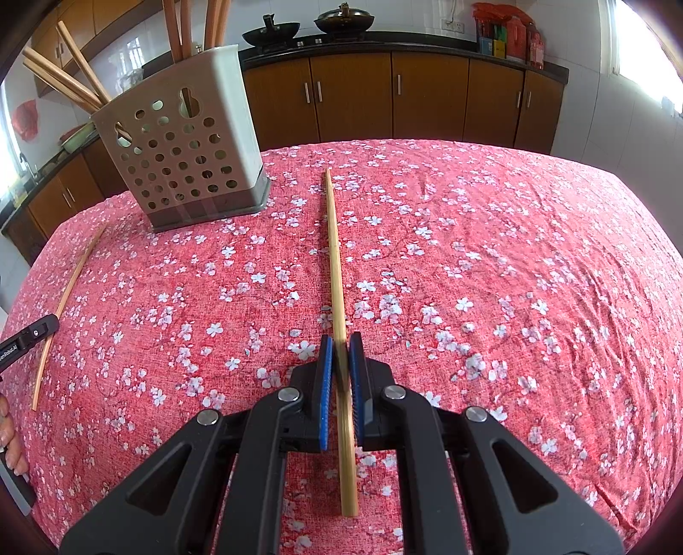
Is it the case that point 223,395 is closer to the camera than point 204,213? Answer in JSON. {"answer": true}
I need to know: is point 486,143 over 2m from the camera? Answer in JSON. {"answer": false}
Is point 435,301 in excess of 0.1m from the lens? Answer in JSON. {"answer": true}
